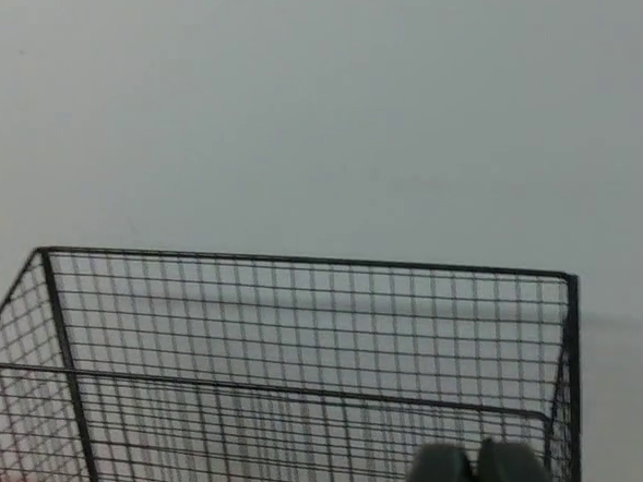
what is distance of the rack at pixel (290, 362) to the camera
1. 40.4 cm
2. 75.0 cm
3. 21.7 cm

2.

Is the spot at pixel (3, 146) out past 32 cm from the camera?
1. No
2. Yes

2.

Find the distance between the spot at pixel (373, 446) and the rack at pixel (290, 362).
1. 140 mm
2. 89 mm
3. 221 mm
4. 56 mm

2.

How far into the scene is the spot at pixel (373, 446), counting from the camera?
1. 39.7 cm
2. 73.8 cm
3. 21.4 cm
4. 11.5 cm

2.

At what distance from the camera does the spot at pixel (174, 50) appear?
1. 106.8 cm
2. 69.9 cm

2.

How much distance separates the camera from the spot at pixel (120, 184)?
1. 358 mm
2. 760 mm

2.

